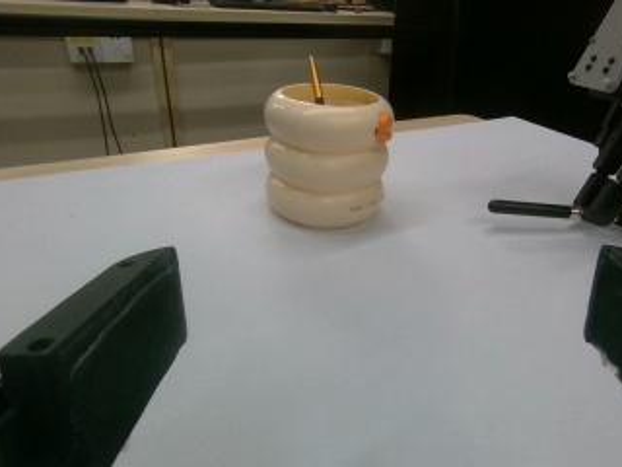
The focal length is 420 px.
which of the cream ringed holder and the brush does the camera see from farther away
the brush
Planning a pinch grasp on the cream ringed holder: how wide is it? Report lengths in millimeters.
95mm
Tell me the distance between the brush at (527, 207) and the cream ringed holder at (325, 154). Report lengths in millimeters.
182mm
